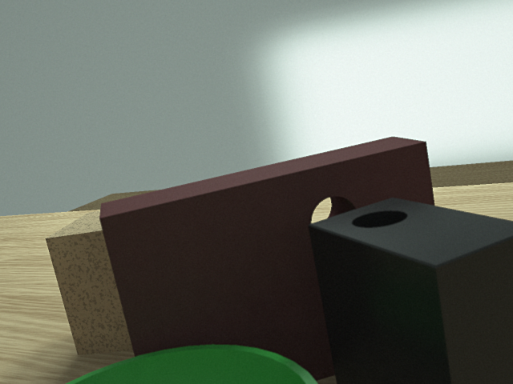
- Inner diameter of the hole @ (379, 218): 1.8 cm
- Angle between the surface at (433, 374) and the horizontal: 90°
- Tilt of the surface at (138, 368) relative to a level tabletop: 78°
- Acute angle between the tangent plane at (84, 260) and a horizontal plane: 90°
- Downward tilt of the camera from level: 12°
